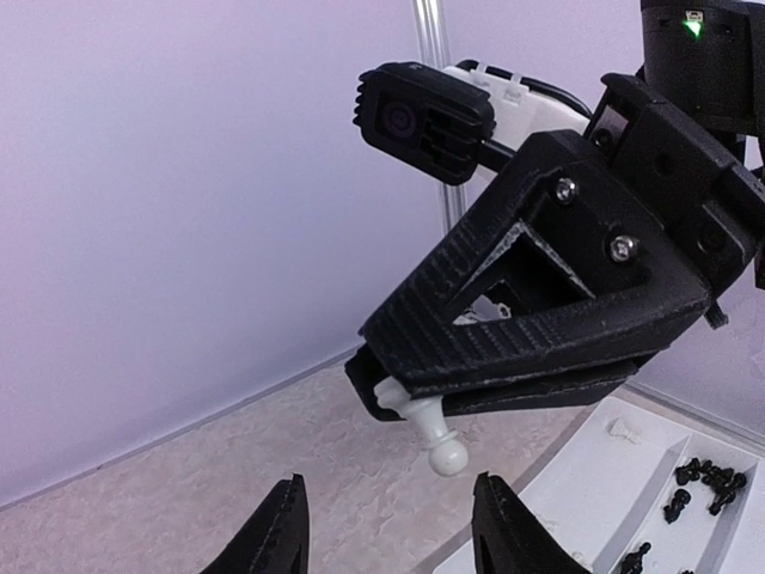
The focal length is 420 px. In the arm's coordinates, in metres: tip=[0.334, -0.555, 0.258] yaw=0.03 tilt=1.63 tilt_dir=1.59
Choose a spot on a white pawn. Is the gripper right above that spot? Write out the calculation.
White pawn: at (447, 453)
Going straight down, the gripper lands at: (389, 497)
Error right in the picture ≈ 0.014 m
Error up in the picture ≈ -0.005 m (measured in the arm's xy plane; from this camera angle, the point appears above the landing spot)
Picture right, in the arm's axes = (cos(yaw), sin(yaw)) = (cos(0.03), sin(0.03)) = (1.000, 0.030)
Picture up, in the arm's axes = (-sin(yaw), cos(yaw)) = (-0.030, 1.000)
Move = error right × picture right + error up × picture up = 0.014 × (1.000, 0.030) + (-0.005) × (-0.030, 1.000) = (0.014, -0.005) m
New position = tip + move = (0.334, -0.555) + (0.014, -0.005) = (0.348, -0.560) m
Distance to move = √(0.014² + (-0.005)²) = 0.015 m
Lined up (within 0.02 m)? 0.015 < 0.02, so yes
